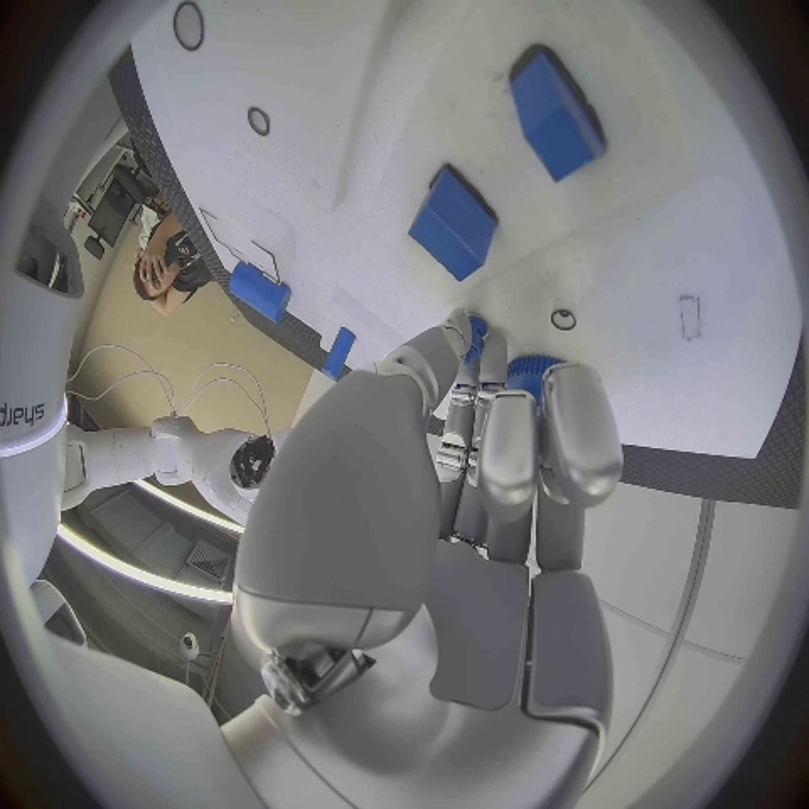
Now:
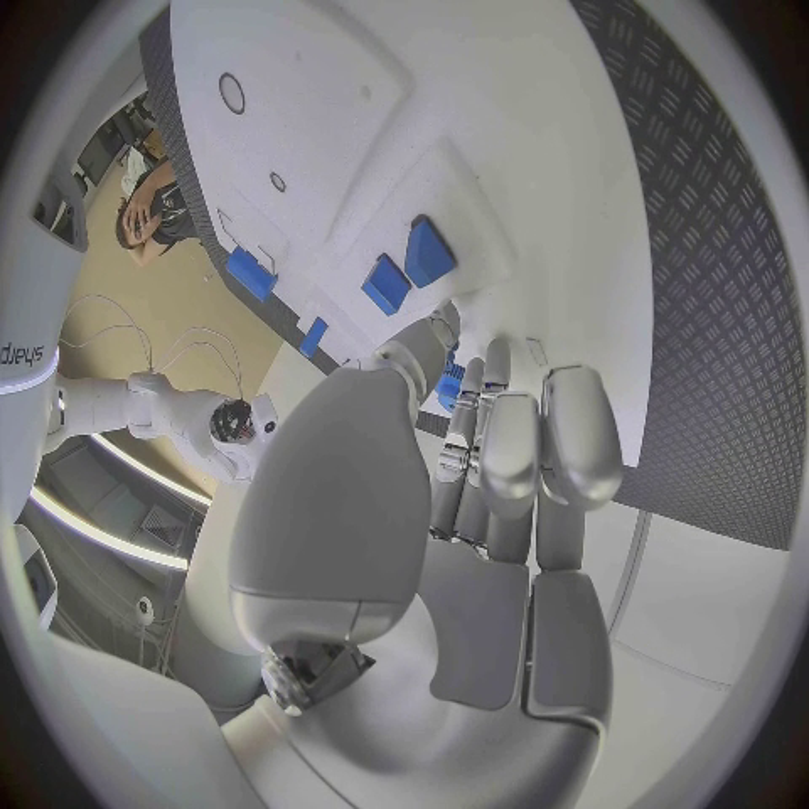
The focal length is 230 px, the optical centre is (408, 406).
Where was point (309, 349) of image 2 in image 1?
[334, 369]
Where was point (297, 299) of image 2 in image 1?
[315, 310]
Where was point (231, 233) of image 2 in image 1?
[225, 241]
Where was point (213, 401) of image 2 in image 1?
[235, 441]
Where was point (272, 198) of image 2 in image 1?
[254, 158]
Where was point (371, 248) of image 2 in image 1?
[422, 172]
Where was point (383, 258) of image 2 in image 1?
[449, 178]
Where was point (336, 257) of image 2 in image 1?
[358, 221]
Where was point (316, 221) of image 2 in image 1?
[321, 163]
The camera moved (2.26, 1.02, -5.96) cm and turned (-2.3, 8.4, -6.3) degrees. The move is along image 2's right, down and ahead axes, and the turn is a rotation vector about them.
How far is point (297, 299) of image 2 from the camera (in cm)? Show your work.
Match in image 1: (315, 310)
Lens distortion: too large to triangulate
Depth by eye ≈ 26.8 cm
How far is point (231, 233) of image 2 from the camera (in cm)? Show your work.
Match in image 1: (225, 241)
Lens distortion: too large to triangulate
Depth by eye ≈ 15.6 cm
